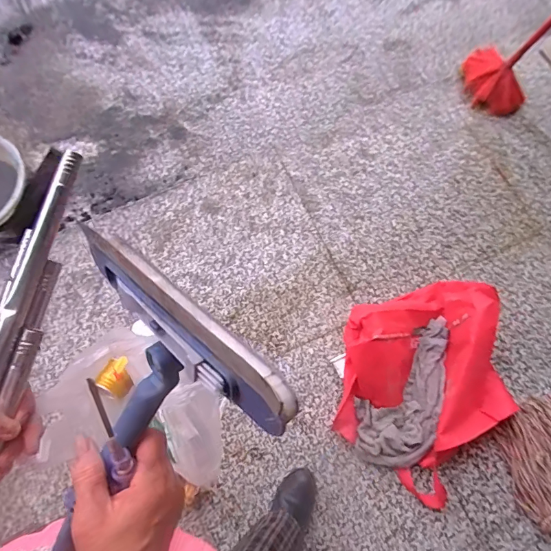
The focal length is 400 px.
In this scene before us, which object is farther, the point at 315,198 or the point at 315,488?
the point at 315,198

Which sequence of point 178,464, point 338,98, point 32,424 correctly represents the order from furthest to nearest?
point 338,98, point 178,464, point 32,424

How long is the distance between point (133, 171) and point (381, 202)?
78.8 centimetres

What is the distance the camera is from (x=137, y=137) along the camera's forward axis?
132.1 centimetres

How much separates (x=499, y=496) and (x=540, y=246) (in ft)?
2.32

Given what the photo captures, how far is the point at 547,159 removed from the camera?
129.2 centimetres

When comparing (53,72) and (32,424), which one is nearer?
(32,424)

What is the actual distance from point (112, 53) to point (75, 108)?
26.1cm

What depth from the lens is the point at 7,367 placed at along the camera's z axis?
0.34 meters

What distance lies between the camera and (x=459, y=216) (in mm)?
1227

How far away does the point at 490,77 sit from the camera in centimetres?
131.6

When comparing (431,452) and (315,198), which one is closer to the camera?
(431,452)

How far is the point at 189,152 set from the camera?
1.32 meters

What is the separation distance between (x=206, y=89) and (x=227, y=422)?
3.629 ft

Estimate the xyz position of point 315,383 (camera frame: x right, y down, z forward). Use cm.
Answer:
(10.7, 28.9, 107.3)

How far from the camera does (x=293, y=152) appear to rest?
4.232 ft

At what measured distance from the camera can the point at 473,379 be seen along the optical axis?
966 mm

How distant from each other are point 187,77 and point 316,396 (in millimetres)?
1155

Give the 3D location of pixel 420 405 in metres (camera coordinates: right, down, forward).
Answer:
(0.376, 0.337, 1.041)

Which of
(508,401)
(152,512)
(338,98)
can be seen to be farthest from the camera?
(338,98)

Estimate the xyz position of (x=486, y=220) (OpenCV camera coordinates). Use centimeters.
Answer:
(64.2, -16.6, 122.2)

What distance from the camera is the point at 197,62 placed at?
144.9 centimetres

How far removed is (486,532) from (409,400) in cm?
35.1
